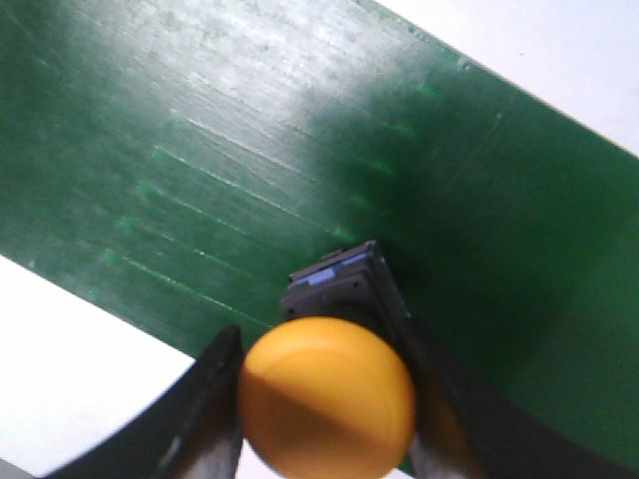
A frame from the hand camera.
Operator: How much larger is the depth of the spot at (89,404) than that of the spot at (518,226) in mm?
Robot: 106
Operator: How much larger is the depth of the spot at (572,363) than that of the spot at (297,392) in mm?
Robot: 91
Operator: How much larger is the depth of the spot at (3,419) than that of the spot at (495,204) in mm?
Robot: 110
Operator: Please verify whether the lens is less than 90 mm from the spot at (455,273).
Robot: no
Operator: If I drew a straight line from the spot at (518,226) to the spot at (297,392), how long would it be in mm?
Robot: 117
